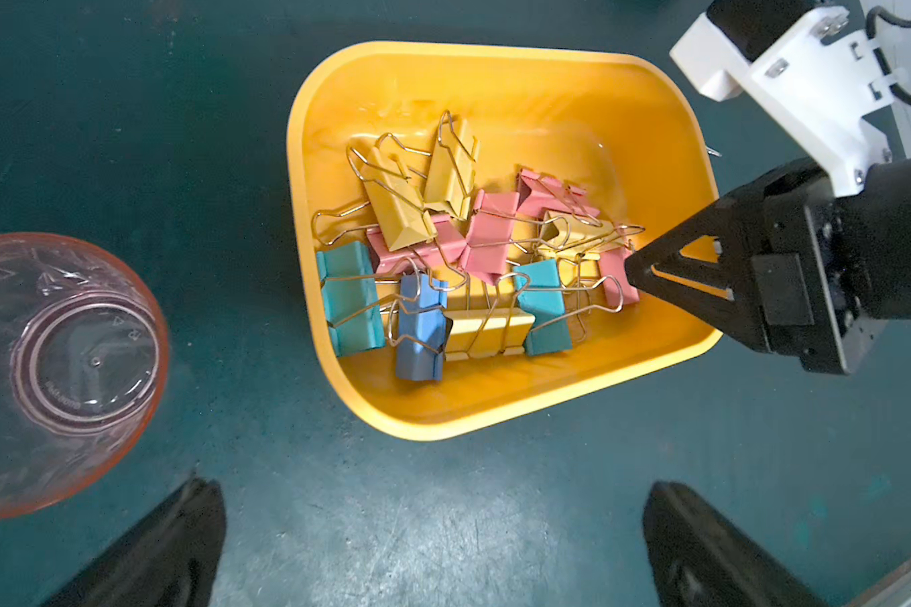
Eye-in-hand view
Measured from the fingertips, the storage box seen at (493,65) is one hundred ninety-eight millimetres away.
